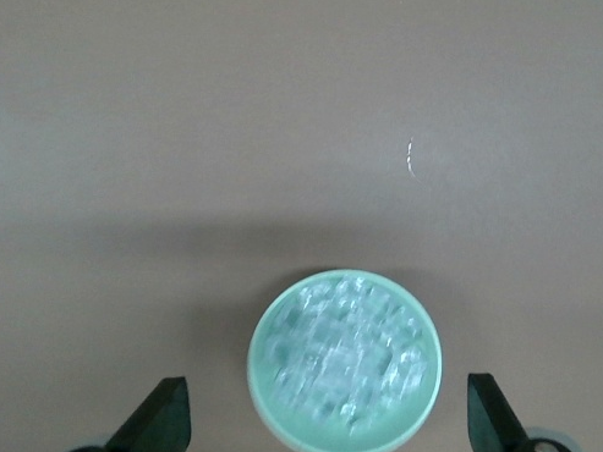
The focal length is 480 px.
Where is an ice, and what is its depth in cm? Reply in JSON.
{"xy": [347, 357], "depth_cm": 35.1}
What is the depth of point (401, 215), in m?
0.378
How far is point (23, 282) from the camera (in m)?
0.379
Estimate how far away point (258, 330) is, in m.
0.327
